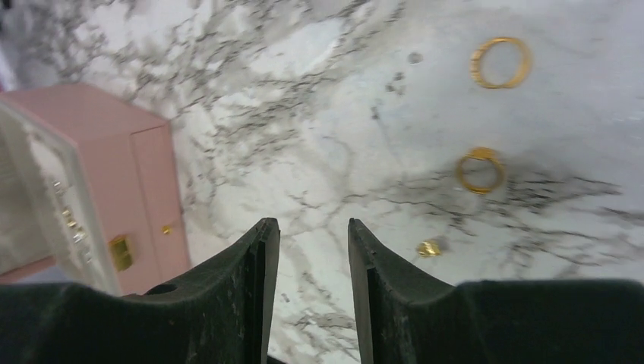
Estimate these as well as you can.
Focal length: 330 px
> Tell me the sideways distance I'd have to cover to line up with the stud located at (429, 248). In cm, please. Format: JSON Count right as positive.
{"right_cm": 6.7}
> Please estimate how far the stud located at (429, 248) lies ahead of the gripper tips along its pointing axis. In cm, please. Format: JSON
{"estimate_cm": 1.3}
